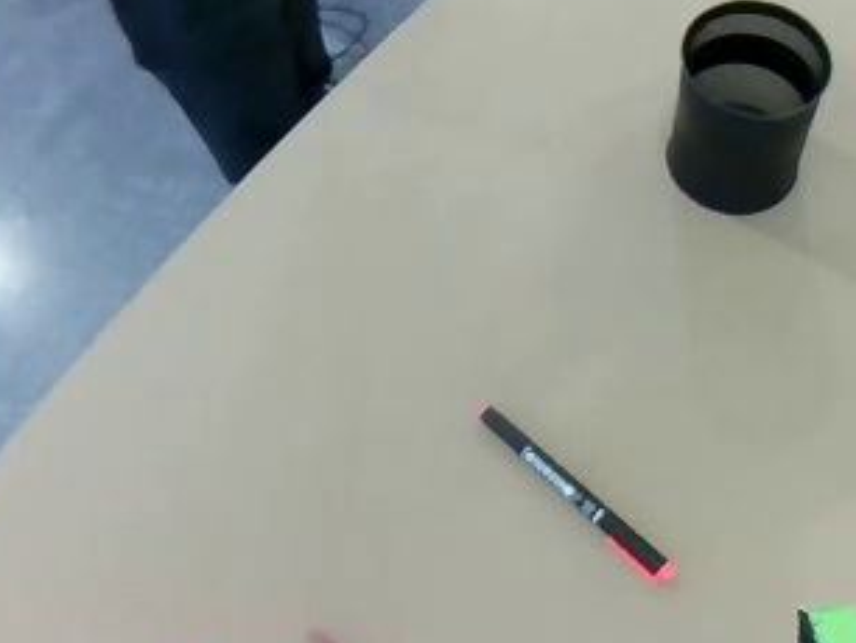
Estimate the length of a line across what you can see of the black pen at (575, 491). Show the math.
Physical span ~ 13.6 cm
Opposite edges: (485, 406), (670, 581)
Span in the image = sqrt((670 - 485)**2 + (581 - 406)**2) = 255 px
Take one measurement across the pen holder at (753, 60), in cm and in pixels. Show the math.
Physical span ~ 7.1 cm
Opposite edges: (679, 98), (809, 117)
Span in the image = sqrt((809 - 679)**2 + (117 - 98)**2) = 131 px
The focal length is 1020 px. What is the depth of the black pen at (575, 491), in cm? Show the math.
Distance from the camera = focal length * physical span / span in the image = 1020 * 13.6 / 255 = 54.4 cm
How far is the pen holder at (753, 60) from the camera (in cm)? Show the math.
Distance from the camera = focal length * physical span / span in the image = 1020 * 7.1 / 131 = 55.3 cm
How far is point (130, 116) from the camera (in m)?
1.827
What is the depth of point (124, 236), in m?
1.723
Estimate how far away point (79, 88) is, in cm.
186.3
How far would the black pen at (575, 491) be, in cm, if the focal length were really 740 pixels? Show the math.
Distance from the camera = focal length * physical span / span in the image = 740 * 13.6 / 255 = 39.5 cm
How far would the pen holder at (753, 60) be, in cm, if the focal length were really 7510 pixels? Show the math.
Distance from the camera = focal length * physical span / span in the image = 7510 * 7.1 / 131 = 407.0 cm
